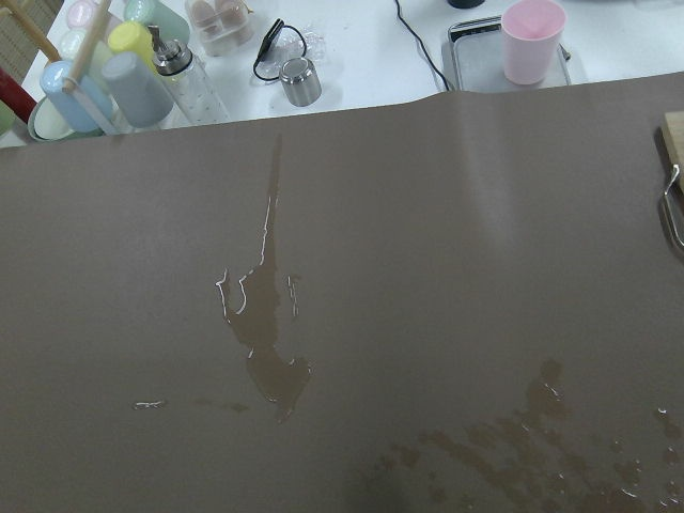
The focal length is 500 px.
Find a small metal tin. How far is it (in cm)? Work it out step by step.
Position in the image: (300, 82)
Opposite edges: (292, 58), (307, 104)
Apparent size = sqrt((307 - 292)^2 + (104 - 58)^2) = 48 px
True size ≈ 7.1 cm
Distance = focal length * true size / apparent size = 500 * 7.1 / 48 = 74.0 cm
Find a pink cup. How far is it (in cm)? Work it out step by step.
Position in the image: (532, 24)
Opposite edges: (503, 42), (558, 42)
Apparent size = 558 - 503 = 55 px
True size ≈ 6.2 cm
Distance = focal length * true size / apparent size = 500 * 6.2 / 55 = 56.4 cm
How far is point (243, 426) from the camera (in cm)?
46.7
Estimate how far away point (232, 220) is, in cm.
58.2
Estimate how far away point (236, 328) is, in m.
0.516
